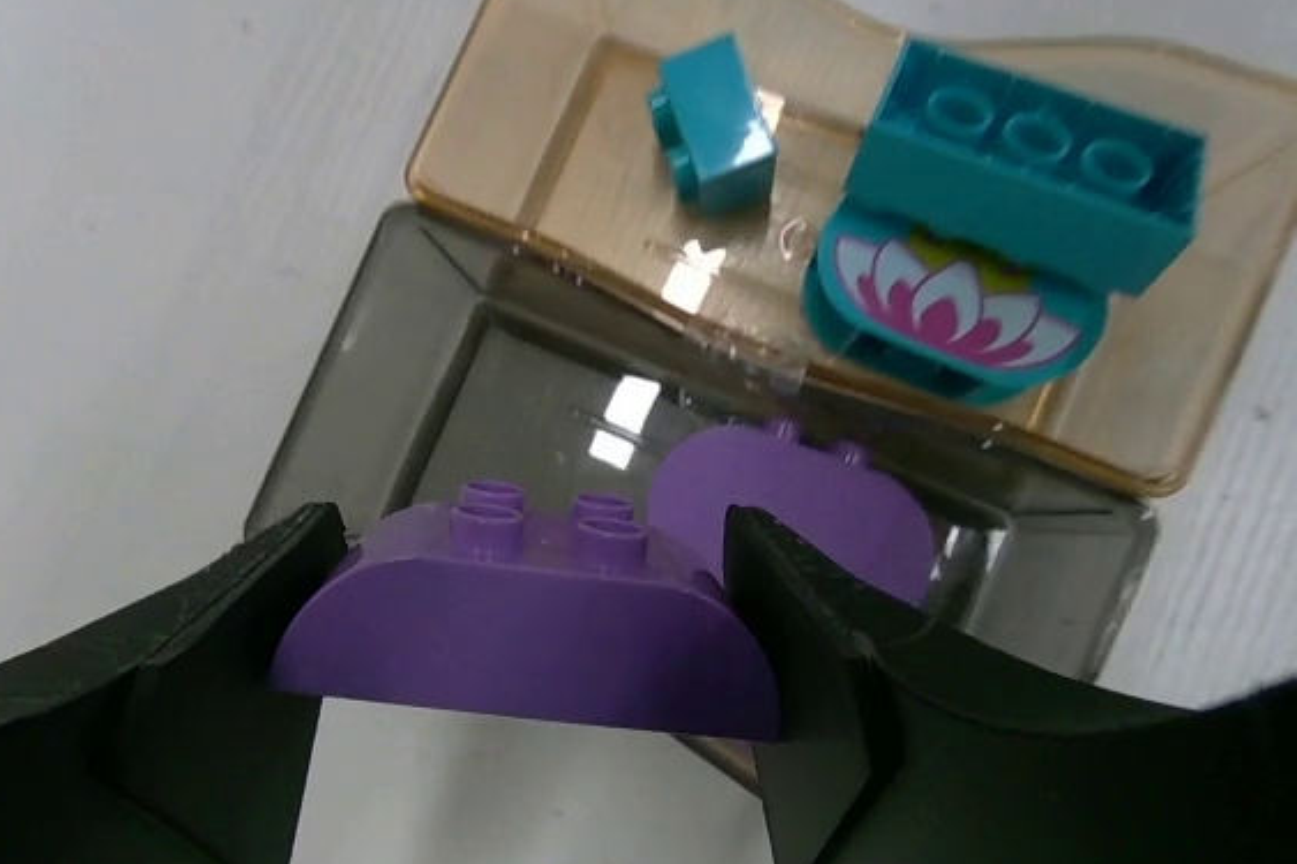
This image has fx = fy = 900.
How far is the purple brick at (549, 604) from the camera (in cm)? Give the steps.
Physical size ≈ 4.6 cm
Endpoints: (331, 581), (743, 625)
Size in the image = sqrt((743 - 331)^2 + (625 - 581)^2) = 414 px
Depth = focal length * physical size / size in the image = 900 * 4.6 / 414 = 10.0 cm
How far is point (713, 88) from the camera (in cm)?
20.8
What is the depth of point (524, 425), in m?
0.24
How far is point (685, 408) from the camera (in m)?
0.24
